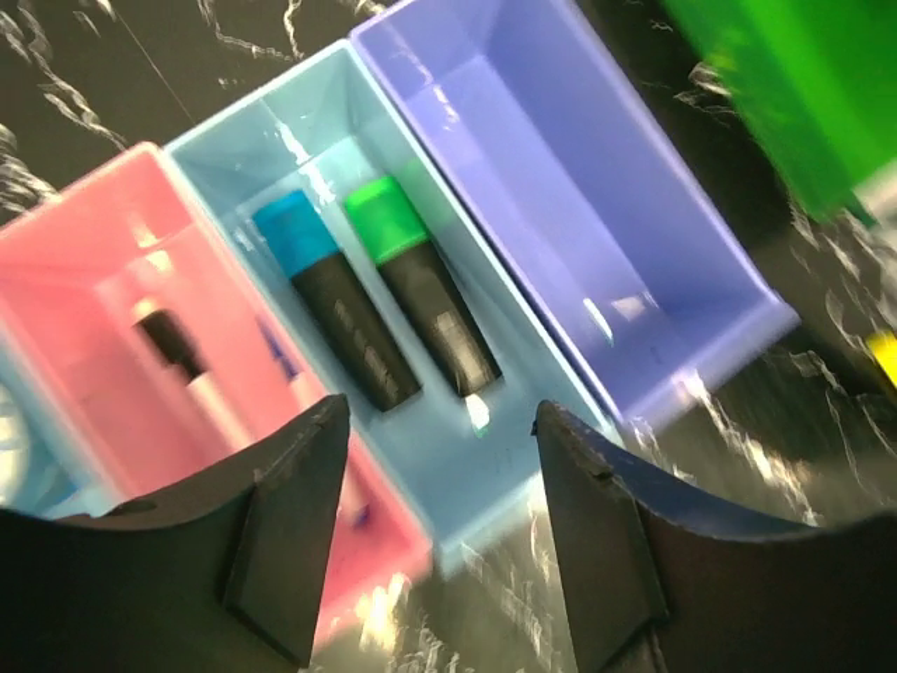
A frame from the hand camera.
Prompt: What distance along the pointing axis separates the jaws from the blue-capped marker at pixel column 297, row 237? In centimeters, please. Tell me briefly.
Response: It's 10.4 cm.

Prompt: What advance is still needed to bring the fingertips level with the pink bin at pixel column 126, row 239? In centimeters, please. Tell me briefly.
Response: 9.3 cm ahead.

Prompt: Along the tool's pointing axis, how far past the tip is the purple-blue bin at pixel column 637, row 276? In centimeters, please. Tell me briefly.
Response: 11.3 cm from the fingertips.

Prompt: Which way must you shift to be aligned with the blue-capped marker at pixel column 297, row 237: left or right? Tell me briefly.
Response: That's left.

